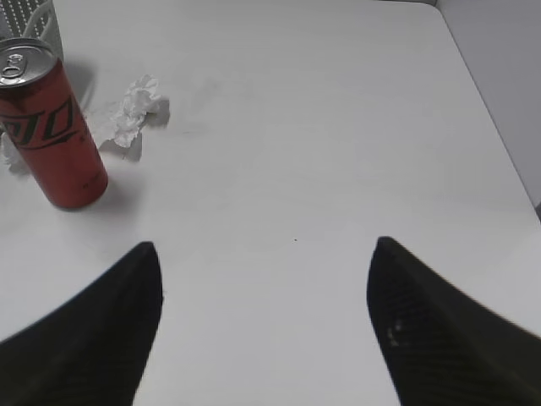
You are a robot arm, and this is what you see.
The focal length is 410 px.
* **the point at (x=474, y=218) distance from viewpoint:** 39.4 cm
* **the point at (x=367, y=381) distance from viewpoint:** 30.0 cm
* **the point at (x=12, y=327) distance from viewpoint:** 31.0 cm
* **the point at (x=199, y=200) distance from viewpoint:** 39.0 cm
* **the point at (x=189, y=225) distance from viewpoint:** 37.3 cm
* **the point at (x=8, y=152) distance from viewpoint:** 38.6 cm
